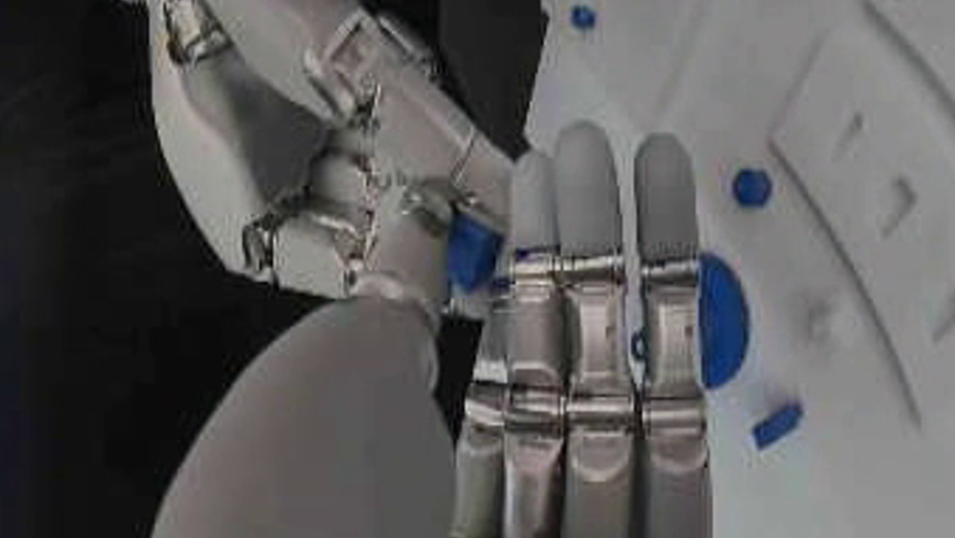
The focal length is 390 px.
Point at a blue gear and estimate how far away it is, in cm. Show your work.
Location: (711, 325)
Edges: (725, 263), (725, 384)
Span in the image = 384 - 263 = 121 px
True span ≈ 4.8 cm
Distance from the camera = focal length × true span / span in the image = 390 × 4.8 / 121 = 15.5 cm
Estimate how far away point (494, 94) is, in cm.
41.4
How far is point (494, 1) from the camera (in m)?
0.36
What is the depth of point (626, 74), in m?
0.19
